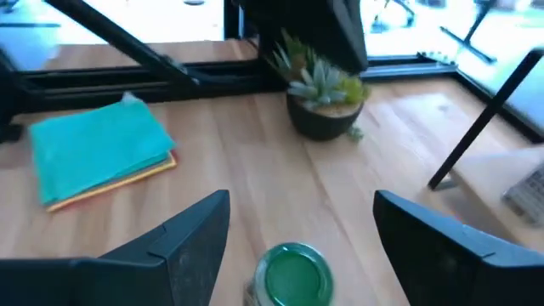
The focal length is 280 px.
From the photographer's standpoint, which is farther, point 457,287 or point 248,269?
point 248,269

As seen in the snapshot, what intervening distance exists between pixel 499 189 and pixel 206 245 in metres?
0.335

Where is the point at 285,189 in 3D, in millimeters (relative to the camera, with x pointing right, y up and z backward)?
(11, -43, -325)

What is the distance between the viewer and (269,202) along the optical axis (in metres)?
0.311

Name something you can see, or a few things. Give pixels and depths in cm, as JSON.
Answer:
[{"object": "small potted plant", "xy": [321, 97], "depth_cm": 33.0}, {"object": "green-lidded jar", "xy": [296, 274], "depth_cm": 15.3}]

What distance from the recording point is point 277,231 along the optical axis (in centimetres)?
28.7

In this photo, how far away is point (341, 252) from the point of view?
0.277m

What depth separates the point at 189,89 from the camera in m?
0.414

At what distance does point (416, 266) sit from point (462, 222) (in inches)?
11.71

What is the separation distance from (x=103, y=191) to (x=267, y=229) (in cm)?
18.6

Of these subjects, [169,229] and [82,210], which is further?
[82,210]

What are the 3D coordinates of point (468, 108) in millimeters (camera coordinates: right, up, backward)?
(339, 80, -481)

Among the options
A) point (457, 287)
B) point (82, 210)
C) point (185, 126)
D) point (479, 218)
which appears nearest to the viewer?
point (457, 287)

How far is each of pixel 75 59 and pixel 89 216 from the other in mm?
320

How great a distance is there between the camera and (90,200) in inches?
11.57

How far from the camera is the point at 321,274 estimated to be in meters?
0.154

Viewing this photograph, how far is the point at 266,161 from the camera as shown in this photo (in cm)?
35.4

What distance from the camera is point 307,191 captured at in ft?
1.069
